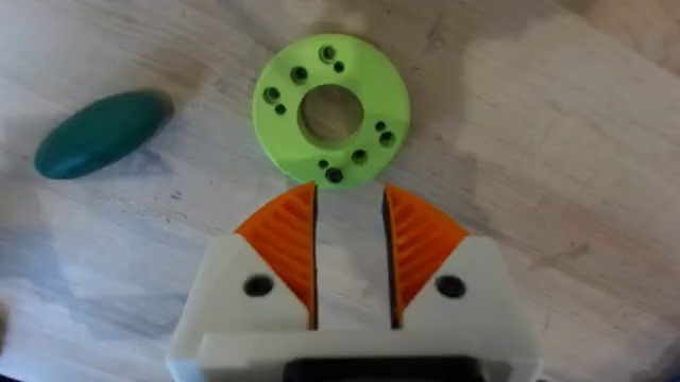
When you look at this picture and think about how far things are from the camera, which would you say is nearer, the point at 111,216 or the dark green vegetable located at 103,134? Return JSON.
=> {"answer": "dark green vegetable located at 103,134"}
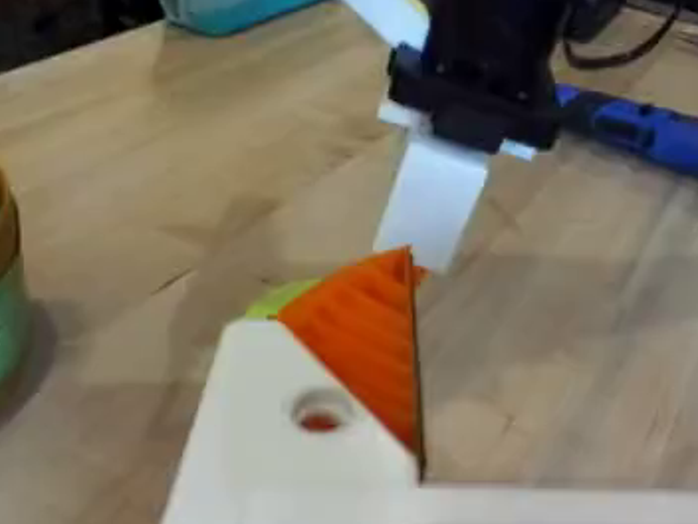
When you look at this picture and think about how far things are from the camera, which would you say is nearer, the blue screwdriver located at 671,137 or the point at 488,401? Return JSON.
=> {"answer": "point at 488,401"}
